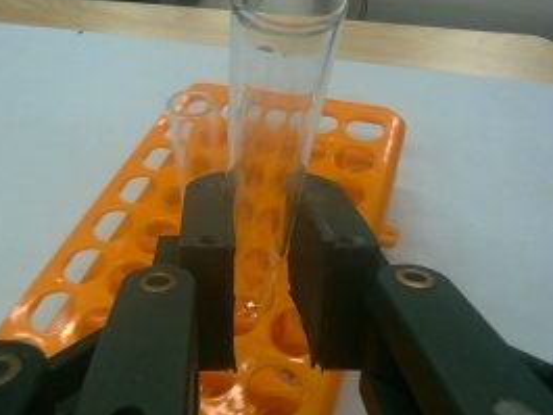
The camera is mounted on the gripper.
Prompt: which of the orange rack seen at 130,238 and the spot at pixel 481,142 does the camera see from farther away
Response: the spot at pixel 481,142

Prompt: which of the spot at pixel 474,132 and the spot at pixel 410,411 does the camera see from farther away
Response: the spot at pixel 474,132

Prompt: which of the spot at pixel 385,186 and the spot at pixel 53,345 does the camera see from farther away
Response: the spot at pixel 385,186

Prompt: which of the spot at pixel 136,71 and the spot at pixel 21,142 does the camera see from farther away
Response: the spot at pixel 136,71

Prompt: What distance separates the spot at pixel 481,142 from the orange rack seen at 130,238? I need it in cm.
Response: 21.8cm

